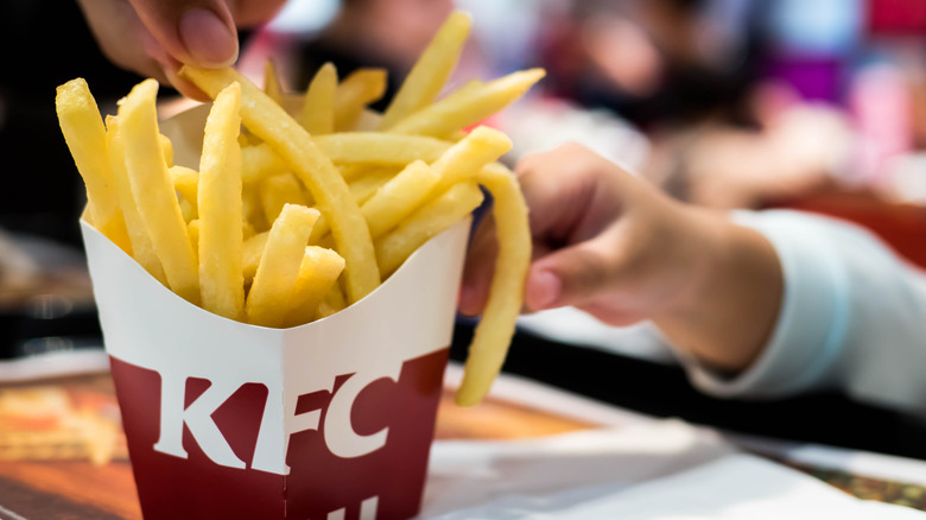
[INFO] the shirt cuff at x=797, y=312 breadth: 6.2cm.
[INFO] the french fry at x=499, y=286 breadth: 0.8cm.
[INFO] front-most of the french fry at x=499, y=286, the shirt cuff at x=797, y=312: The french fry.
